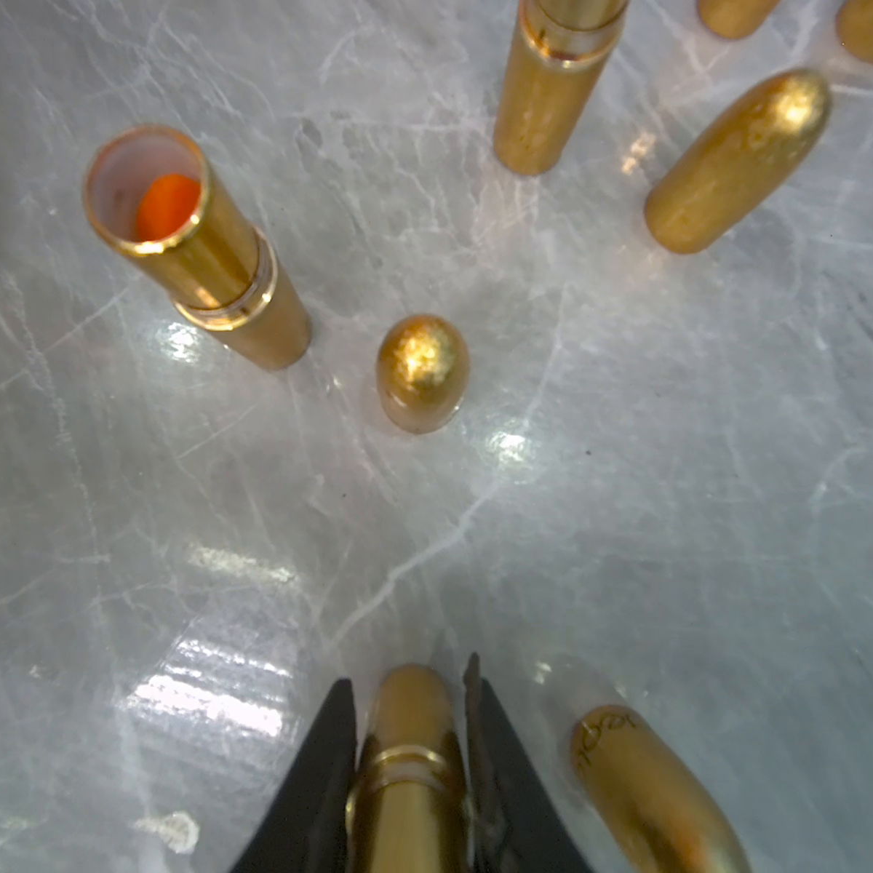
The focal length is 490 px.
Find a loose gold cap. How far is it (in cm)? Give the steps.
Position in the image: (650, 787)
Opposite edges: (610, 831), (694, 775)
Span in pixels = sqrt((694 - 610)**2 + (831 - 775)**2) = 101 px
Real span ~ 1.8 cm
Distance = focal length * real span / span in pixels = 490 * 1.8 / 101 = 8.7 cm
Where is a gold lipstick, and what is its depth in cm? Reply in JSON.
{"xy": [413, 725], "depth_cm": 8.5}
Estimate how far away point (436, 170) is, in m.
0.12
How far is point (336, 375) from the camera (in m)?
0.12
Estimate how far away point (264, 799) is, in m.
0.11
